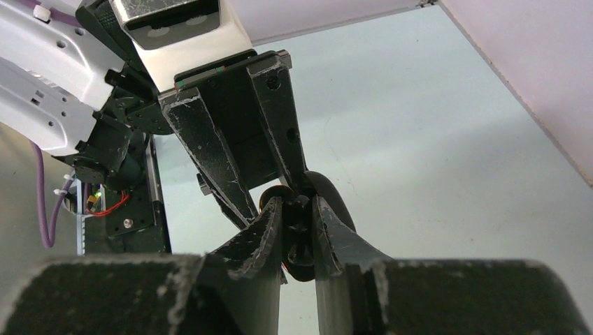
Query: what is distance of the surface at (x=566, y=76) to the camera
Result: 524 millimeters
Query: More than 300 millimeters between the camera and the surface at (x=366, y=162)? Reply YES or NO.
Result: YES
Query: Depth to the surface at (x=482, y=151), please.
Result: 549 millimeters
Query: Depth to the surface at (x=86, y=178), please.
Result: 414 millimeters
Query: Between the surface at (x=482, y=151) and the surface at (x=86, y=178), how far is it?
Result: 649 millimeters
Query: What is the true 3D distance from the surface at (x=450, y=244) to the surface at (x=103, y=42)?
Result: 508 millimeters
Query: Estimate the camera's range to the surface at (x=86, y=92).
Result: 256 millimeters
